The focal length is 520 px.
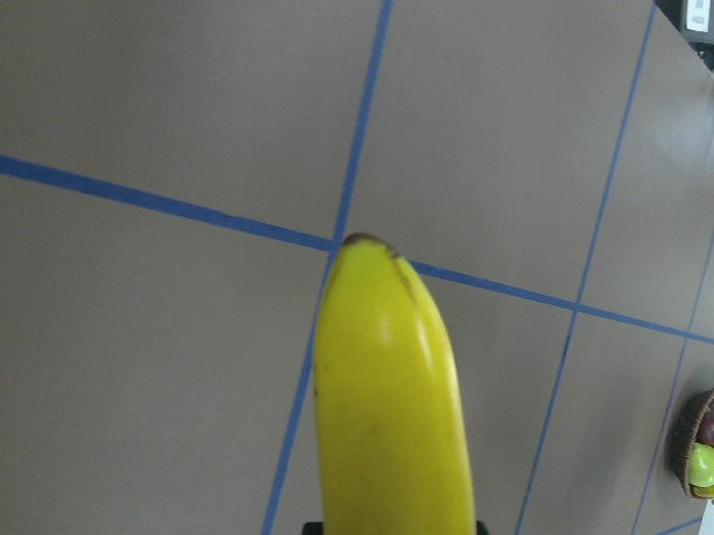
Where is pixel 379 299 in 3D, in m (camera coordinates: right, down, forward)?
(0.006, 0.007, 0.125)

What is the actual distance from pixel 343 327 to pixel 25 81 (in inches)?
10.16

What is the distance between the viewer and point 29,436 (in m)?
0.310

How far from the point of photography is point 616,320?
740mm

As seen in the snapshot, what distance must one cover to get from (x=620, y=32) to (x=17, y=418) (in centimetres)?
70.4

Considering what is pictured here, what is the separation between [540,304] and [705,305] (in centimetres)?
53.3

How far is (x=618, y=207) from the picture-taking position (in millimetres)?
684

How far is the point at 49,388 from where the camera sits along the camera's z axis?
1.023ft

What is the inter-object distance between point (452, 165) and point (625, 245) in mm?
372

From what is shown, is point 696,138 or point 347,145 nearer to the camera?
point 347,145

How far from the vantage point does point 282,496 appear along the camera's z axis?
433mm

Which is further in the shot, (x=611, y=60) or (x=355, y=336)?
(x=611, y=60)

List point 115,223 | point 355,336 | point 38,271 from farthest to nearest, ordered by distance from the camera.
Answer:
point 115,223 → point 38,271 → point 355,336

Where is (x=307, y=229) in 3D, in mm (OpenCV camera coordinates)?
(-38, -32, 401)

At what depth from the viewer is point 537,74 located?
533 millimetres

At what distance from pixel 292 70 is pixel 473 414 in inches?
15.92

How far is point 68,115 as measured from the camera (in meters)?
0.291

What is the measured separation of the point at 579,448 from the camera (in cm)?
74.2

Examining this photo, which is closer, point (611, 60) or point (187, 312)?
point (187, 312)

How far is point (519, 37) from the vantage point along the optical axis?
1.660 ft

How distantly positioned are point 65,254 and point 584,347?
627mm

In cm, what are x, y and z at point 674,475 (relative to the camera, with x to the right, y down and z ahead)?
(62.1, 40.3, 100.7)

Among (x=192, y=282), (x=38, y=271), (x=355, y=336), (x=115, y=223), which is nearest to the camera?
(x=355, y=336)
